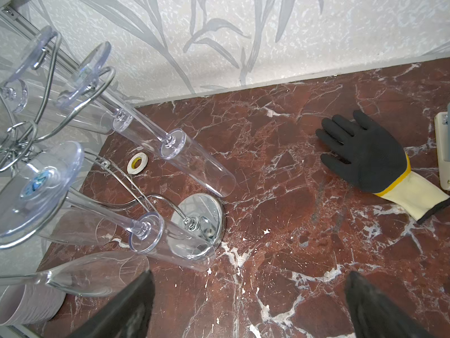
How far must the jaws travel forward to reach the level of the black glove seen at (364, 155) in inches? Number only. -> 10.3
How far is the black glove seen at (364, 155) displaced sideways from the gripper fingers in inches? Number only. Positive means right. -> 8.7
